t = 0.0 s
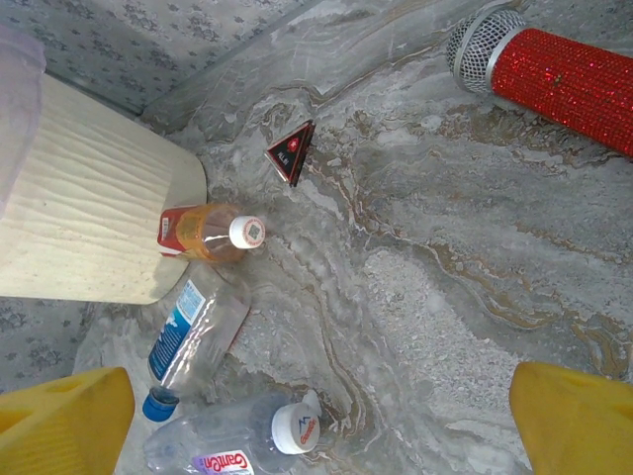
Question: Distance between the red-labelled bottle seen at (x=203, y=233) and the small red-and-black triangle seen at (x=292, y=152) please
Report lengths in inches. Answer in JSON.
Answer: {"value_in": 4.6}

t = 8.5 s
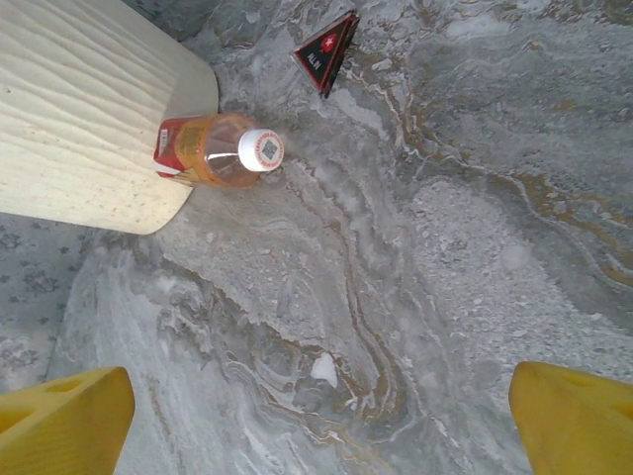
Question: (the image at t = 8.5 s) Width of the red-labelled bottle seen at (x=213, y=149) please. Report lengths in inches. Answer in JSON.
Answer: {"value_in": 2.1}

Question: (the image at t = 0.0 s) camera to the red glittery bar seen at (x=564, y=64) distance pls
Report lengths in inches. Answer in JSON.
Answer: {"value_in": 7.8}

